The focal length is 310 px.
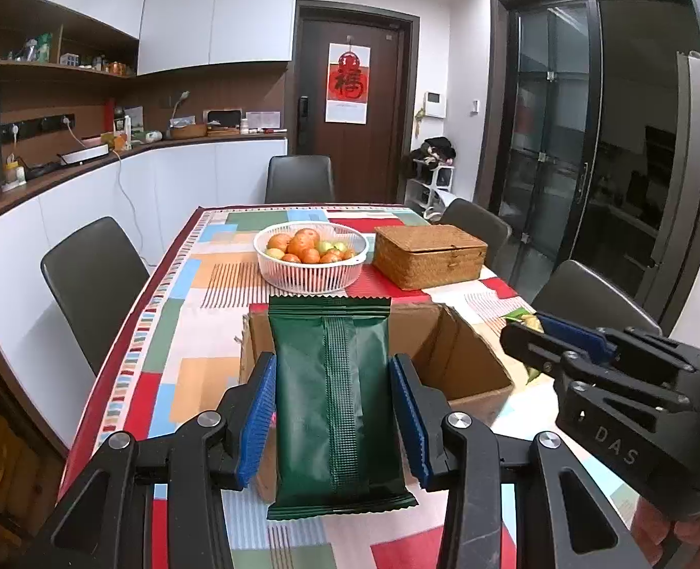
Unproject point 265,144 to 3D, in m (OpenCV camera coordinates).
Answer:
(-0.532, -0.890, 1.803)

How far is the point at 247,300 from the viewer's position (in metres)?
0.60

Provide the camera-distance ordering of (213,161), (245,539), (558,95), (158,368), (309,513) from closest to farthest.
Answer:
(309,513) < (245,539) < (158,368) < (558,95) < (213,161)

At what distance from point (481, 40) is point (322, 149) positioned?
152.4 centimetres

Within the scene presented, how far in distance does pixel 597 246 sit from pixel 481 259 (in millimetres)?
1201

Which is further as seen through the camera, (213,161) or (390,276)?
(213,161)

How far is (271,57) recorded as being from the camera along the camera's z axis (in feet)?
4.96

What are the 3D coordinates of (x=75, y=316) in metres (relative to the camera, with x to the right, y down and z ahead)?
(-0.670, 0.082, 0.547)

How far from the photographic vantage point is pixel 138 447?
0.207ft

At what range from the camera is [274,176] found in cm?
166.5

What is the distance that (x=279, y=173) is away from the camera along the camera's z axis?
5.490 feet

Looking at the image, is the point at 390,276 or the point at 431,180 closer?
the point at 390,276

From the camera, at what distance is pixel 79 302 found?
57.3 centimetres

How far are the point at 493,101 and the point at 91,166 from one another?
7.403 ft

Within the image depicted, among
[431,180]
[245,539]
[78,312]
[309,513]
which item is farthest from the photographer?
[431,180]

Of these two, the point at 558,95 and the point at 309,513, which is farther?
the point at 558,95

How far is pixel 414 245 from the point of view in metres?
0.67

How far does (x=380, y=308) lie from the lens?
0.448 ft

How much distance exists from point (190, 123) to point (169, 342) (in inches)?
77.15

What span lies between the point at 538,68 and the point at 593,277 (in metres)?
1.51

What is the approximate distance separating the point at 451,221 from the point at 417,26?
1.94 metres

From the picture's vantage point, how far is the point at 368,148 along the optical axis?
2431mm

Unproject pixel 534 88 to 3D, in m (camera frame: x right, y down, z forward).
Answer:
(1.128, -1.161, 1.369)
